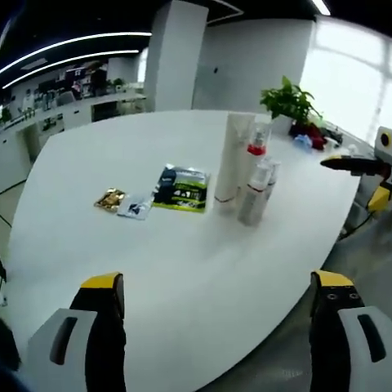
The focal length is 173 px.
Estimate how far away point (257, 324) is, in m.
0.179
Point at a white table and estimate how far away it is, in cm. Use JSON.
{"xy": [179, 262], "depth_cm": 24.2}
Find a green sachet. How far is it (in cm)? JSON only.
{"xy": [177, 189], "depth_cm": 37.4}
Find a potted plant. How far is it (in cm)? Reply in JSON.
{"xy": [287, 99], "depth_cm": 87.2}
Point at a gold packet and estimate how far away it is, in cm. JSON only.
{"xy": [108, 198], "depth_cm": 31.9}
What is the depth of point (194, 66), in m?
2.231
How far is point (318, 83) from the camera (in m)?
1.545
